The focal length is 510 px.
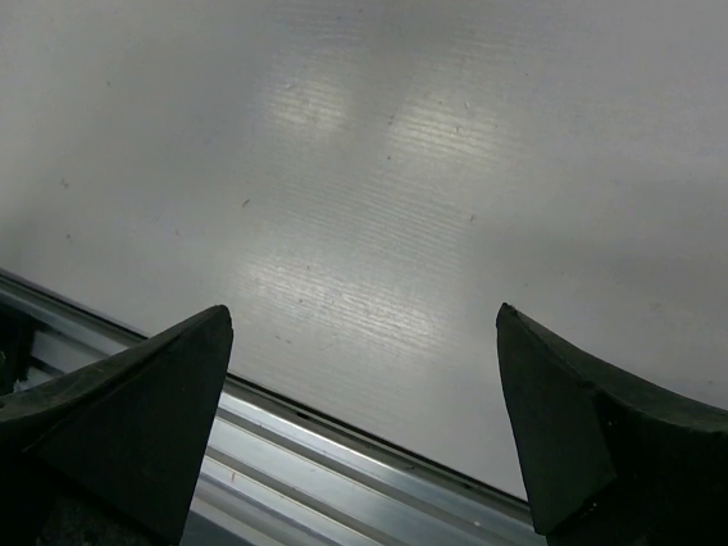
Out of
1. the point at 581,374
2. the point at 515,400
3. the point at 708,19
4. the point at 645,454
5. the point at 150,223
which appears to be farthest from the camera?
the point at 150,223

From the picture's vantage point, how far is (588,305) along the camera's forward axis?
0.252 meters

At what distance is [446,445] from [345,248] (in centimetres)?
12.7

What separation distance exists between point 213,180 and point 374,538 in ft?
0.807

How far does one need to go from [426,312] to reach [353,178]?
89 millimetres

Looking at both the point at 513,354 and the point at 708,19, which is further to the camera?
the point at 708,19

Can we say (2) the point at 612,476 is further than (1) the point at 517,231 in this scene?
No

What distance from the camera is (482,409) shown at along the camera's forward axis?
274 mm

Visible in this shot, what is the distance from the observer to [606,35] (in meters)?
0.242

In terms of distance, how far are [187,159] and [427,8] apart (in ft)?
0.601

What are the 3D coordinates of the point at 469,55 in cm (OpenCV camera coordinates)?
(5.8, -11.8, 26.8)

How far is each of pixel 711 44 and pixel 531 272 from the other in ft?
0.446

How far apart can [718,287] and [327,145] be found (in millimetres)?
219

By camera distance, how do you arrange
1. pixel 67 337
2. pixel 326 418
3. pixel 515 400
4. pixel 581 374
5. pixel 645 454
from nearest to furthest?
pixel 645 454, pixel 581 374, pixel 515 400, pixel 326 418, pixel 67 337

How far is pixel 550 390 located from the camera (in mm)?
101

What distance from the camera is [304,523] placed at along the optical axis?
1.044ft

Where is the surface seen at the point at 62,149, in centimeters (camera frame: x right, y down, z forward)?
(-23.1, -9.5, 38.6)

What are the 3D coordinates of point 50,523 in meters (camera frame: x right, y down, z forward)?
(-0.044, 0.035, 0.073)

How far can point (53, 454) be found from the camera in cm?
7.3

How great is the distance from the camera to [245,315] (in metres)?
0.330

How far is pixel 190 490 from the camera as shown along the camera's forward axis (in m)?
0.123

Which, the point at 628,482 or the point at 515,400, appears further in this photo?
the point at 515,400

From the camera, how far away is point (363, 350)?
0.299 meters
